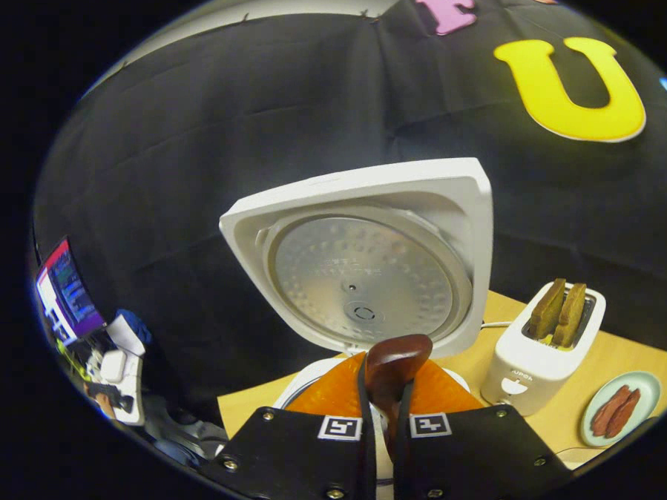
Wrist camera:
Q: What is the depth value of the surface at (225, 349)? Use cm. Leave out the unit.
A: 85.5
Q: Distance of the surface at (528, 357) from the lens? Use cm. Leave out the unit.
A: 17.3
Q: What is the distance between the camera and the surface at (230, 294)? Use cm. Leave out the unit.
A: 82.7
